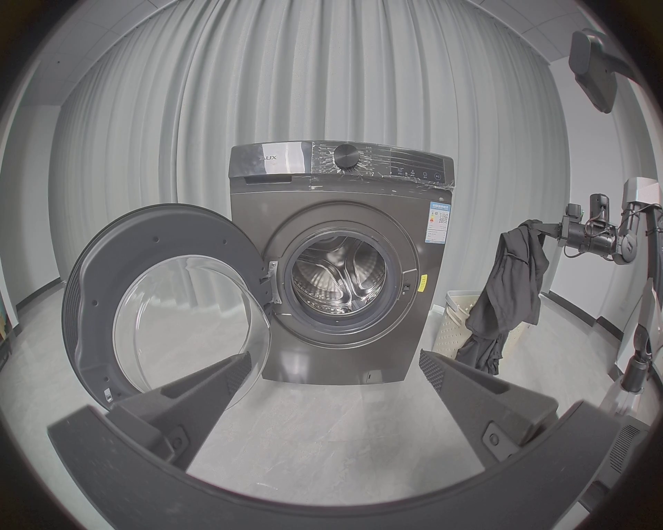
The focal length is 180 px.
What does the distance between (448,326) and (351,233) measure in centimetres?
61.0

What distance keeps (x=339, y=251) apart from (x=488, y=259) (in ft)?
3.832

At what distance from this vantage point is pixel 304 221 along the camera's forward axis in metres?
0.444

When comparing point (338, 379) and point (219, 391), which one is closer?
point (219, 391)

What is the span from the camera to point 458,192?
36.35 inches

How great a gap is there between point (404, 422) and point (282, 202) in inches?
32.37

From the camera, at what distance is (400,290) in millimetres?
509

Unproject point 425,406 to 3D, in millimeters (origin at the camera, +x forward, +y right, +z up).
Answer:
(536, 371, -555)

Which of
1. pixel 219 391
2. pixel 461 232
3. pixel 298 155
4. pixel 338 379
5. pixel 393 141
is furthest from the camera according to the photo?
pixel 461 232

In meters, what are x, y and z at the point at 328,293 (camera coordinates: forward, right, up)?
(0.820, -0.009, -0.131)

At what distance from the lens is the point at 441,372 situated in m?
0.075

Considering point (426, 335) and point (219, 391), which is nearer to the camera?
point (219, 391)

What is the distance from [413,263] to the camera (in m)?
0.481

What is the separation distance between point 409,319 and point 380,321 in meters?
0.096

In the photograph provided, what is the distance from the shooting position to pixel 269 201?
0.417 metres

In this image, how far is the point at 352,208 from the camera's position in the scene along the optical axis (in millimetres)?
431

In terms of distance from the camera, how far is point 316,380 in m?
0.641
